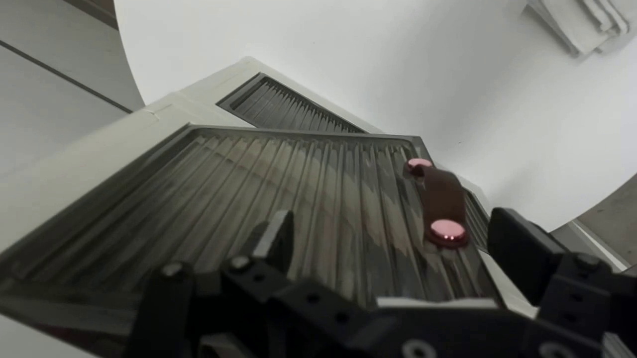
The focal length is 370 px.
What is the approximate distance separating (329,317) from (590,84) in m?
0.667

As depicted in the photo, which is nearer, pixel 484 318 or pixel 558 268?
pixel 484 318

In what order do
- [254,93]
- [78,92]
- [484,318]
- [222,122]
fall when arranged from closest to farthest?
1. [484,318]
2. [222,122]
3. [254,93]
4. [78,92]

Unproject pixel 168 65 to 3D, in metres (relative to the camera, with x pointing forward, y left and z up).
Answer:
(0.644, 0.265, 0.203)

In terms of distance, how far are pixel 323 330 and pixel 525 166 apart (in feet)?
2.186

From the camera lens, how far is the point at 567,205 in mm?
662

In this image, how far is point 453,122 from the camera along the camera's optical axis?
0.621 metres

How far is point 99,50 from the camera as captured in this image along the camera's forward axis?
45.30 inches

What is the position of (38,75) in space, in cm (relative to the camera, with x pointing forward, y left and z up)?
(87.7, 67.4, 25.2)

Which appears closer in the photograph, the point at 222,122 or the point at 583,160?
the point at 222,122

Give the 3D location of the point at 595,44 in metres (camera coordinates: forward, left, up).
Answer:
(0.518, -0.392, 0.192)

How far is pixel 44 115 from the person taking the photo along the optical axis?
0.767 meters

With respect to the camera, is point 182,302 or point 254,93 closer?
point 182,302

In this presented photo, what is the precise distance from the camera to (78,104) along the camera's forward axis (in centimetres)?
85.8

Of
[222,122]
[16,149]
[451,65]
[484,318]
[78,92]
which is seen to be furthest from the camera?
[78,92]

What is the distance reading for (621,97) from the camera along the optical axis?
570mm

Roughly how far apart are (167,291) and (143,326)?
13mm

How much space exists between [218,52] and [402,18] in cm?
30.7

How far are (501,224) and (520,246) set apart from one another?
0.015m

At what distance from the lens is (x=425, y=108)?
24.28 inches

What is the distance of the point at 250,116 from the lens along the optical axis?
42.9 centimetres

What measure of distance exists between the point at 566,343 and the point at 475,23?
22.84 inches

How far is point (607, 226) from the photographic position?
57.83 inches
